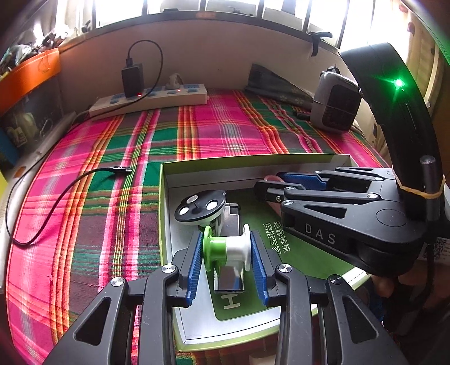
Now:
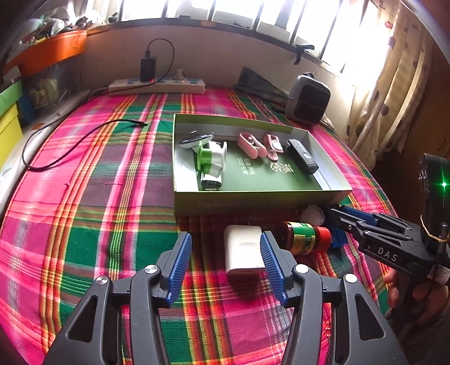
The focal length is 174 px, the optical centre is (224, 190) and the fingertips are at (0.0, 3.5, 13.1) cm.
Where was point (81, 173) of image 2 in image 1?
[60, 261]
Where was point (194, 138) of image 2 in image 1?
[197, 211]
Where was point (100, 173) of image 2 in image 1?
[80, 266]
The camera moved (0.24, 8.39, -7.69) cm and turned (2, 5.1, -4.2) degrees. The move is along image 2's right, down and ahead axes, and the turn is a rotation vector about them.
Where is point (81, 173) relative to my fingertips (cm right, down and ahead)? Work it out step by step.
In image 1: (60, 261)
Lens distortion: too large to triangulate
Depth by eye ≈ 16.2 cm
Right of the camera ≈ -18.0 cm
Down from the camera ≈ -2.2 cm
From the fingertips = (right, down, depth) − fingertips = (-18.0, -2.2, 16.2) − (0.0, 3.5, 13.1) = (-18.0, -5.7, 3.1) cm
Is that point where the fingertips would close? no
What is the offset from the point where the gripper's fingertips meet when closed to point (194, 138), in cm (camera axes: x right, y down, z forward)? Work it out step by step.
In image 1: (197, 211)
Lens distortion: small
Corrected for the turn = (197, 211) rotated by (-2, -5.1, 4.2) degrees = (179, 215)
Parallax in y = 215 − 138 = 77 px
Pixels from centre = 215 − 190 = 25 px
Depth = (focal length × move down − pixels from centre × move ahead) ÷ parallax = (174 × 8.39 − 25 × (-7.69)) ÷ 77 = (1459.86 − (-192.25)) ÷ 77 = 1652.11 ÷ 77 = 21.5 cm
Right of the camera ≈ -3.9 cm
Down from the camera ≈ -6.7 cm
From the fingertips = (right, down, depth) − fingertips = (-3.9, -6.7, 21.5) − (0.0, 3.5, 13.1) = (-3.9, -10.2, 8.4) cm
Is that point where the fingertips would close? no
